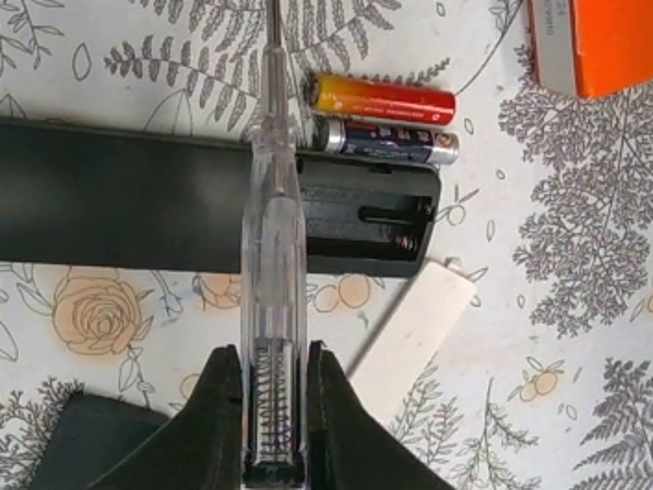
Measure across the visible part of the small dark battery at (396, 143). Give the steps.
Real size ~ 4.4 cm
Edge pixels: (315, 134), (458, 151)
Size in pixels = sqrt((458 - 315)**2 + (151 - 134)**2) = 144 px
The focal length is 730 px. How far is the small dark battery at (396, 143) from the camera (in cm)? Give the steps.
Depth = focal length * real size / size in pixels = 730 * 4.4 / 144 = 22.3 cm
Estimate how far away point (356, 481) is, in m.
0.081
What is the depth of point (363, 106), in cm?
20.6
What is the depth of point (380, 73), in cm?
21.3
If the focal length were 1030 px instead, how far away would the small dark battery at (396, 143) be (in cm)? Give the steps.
Depth = focal length * real size / size in pixels = 1030 * 4.4 / 144 = 31.5 cm
